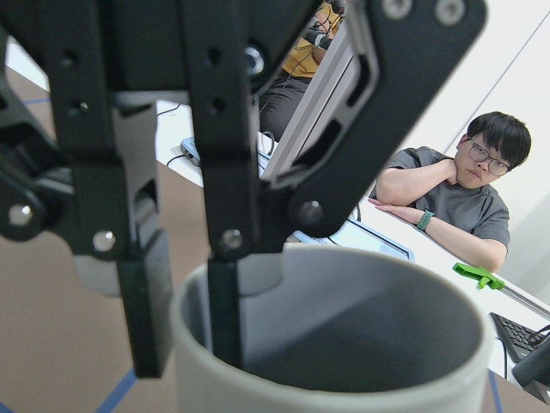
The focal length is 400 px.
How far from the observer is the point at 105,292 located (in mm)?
104

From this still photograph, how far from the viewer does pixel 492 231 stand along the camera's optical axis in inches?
49.72

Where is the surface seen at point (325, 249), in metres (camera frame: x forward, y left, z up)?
(0.144, -0.018, -0.016)

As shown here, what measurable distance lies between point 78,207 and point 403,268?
0.099 metres

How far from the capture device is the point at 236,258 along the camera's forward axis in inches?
3.77

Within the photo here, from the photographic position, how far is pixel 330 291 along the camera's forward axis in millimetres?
147

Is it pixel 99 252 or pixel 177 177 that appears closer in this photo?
pixel 99 252

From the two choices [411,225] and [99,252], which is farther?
[411,225]

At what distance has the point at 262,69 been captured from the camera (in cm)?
8.6

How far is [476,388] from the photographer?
0.091 metres

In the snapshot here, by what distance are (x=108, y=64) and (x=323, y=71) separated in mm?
435

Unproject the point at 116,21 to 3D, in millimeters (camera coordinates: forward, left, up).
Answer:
(82, 33, 38)

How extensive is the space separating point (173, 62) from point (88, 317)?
13.21 inches

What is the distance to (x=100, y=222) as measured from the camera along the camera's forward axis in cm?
9.5

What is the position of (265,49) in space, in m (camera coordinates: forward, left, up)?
(0.084, 0.002, 0.033)

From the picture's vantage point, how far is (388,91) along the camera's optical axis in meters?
0.081

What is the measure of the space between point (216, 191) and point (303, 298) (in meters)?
0.072

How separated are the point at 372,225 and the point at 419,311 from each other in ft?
3.240

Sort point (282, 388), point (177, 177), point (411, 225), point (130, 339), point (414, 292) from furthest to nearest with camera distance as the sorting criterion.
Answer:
1. point (411, 225)
2. point (177, 177)
3. point (414, 292)
4. point (130, 339)
5. point (282, 388)

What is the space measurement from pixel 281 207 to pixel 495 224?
54.67 inches

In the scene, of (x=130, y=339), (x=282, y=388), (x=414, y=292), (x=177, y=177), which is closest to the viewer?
(x=282, y=388)

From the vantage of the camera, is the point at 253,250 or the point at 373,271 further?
the point at 373,271

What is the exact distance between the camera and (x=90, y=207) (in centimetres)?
9.4
